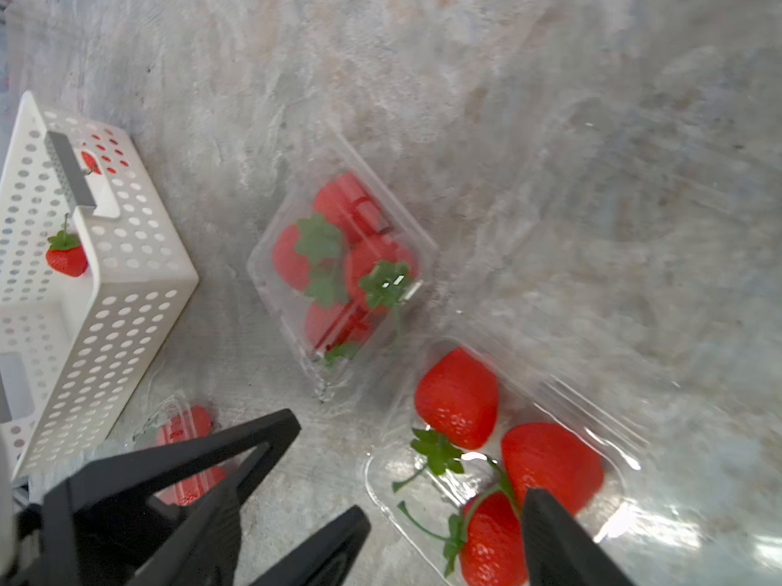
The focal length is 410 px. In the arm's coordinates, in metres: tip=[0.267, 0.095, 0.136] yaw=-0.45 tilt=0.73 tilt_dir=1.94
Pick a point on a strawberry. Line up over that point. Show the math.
Strawberry: at (550, 460)
Spot straight below the gripper: (534, 388)
Offset right in the picture: about 0.014 m
Offset up in the picture: about -0.020 m
Picture right, in the arm's axes = (cos(yaw), sin(yaw)) = (cos(-0.45), sin(-0.45)) = (0.900, -0.435)
Picture up, in the arm's axes = (-sin(yaw), cos(yaw)) = (0.435, 0.900)
Move = offset right * picture right + offset up * picture up = 0.014 * (0.900, -0.435) + (-0.020) * (0.435, 0.900) = (0.004, -0.024) m
Target = tip + move = (0.267, 0.095) + (0.004, -0.024) = (0.271, 0.071) m
Distance to move = sqrt(0.004^2 + (-0.024)^2) = 0.024 m
Lined up before moving (within 0.02 m)? 0.024 >= 0.02, so no
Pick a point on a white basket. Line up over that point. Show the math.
White basket: at (84, 327)
Spot straight below the gripper: (534, 388)
Offset right in the picture: about -0.300 m
Offset up in the picture: about 0.017 m
Picture right, in the arm's axes = (cos(yaw), sin(yaw)) = (cos(-0.45), sin(-0.45)) = (0.900, -0.435)
Picture up, in the arm's axes = (-sin(yaw), cos(yaw)) = (0.435, 0.900)
Move = offset right * picture right + offset up * picture up = -0.300 * (0.900, -0.435) + 0.017 * (0.435, 0.900) = (-0.263, 0.146) m
Target = tip + move = (0.267, 0.095) + (-0.263, 0.146) = (0.004, 0.241) m
Distance to move = sqrt((-0.263)^2 + 0.146^2) = 0.301 m
Lined up before moving (within 0.02 m)? 0.301 >= 0.02, so no
